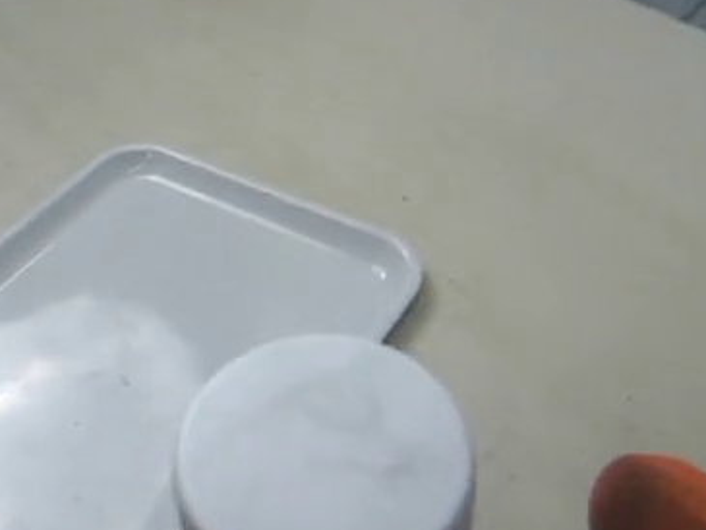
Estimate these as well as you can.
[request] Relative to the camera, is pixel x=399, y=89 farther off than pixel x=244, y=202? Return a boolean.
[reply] true
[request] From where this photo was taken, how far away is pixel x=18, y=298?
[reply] 428 mm
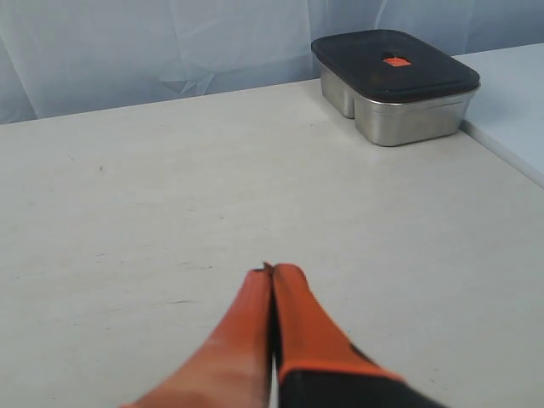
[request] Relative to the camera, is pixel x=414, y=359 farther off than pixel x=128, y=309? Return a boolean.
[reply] false
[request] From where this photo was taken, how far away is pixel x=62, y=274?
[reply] 384 mm
